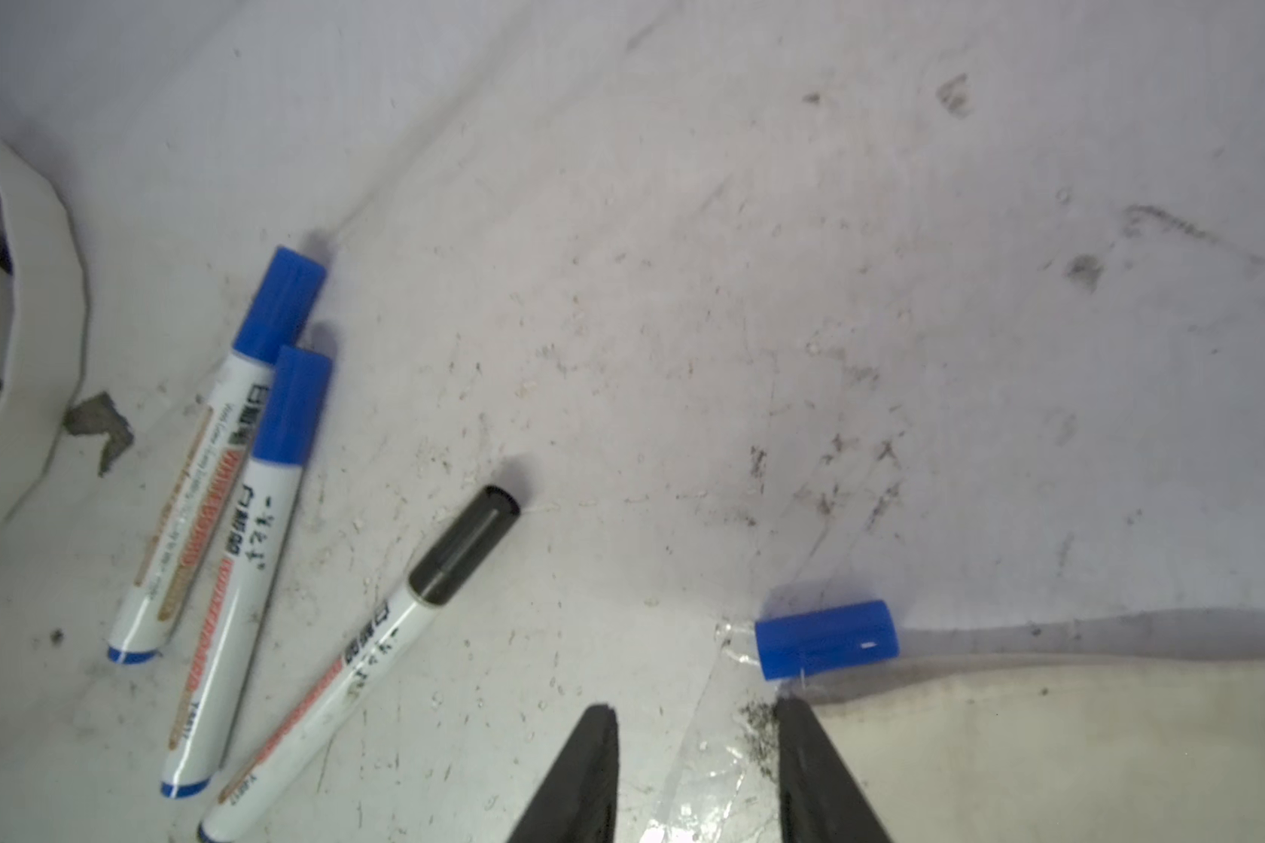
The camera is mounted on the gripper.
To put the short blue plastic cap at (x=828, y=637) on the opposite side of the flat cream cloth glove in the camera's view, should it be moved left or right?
Right.

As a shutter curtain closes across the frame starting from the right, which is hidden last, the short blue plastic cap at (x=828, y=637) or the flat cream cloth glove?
The short blue plastic cap.

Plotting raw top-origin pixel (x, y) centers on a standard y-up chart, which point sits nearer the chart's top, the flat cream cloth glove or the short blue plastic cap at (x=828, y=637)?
The flat cream cloth glove.

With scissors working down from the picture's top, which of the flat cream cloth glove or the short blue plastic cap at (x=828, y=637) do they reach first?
The short blue plastic cap.

